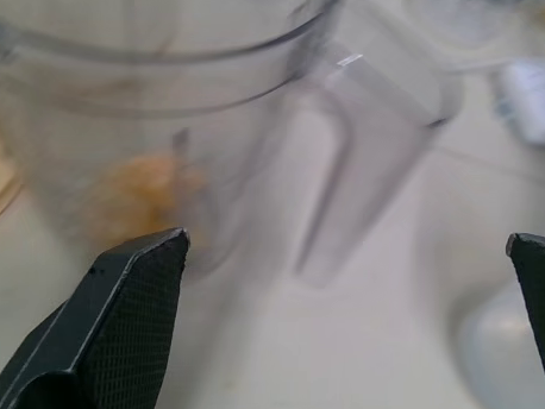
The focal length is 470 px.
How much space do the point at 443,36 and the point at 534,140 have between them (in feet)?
0.49

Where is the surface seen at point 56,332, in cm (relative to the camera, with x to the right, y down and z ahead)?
(-2.8, 1.7, 6.1)

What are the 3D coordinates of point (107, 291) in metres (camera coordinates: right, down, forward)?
(-0.024, 0.013, 0.067)

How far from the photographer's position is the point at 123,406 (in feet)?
0.22

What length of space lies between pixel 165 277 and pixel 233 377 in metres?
0.17

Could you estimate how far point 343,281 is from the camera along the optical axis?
29.1 cm

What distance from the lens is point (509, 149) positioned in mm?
403

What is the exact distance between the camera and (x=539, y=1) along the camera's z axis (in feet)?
1.72

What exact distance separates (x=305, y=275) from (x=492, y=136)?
0.767 feet

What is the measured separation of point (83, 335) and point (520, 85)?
46.4 cm

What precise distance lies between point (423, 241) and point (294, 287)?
3.95 inches

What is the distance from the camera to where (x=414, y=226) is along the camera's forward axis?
32.4 centimetres

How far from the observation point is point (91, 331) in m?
0.06

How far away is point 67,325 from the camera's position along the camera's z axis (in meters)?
0.06

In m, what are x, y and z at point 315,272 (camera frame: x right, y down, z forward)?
(0.027, 0.042, 0.290)

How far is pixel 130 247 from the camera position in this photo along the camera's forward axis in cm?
8.4

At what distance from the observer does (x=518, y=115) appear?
0.42 m

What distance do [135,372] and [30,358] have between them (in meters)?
0.02
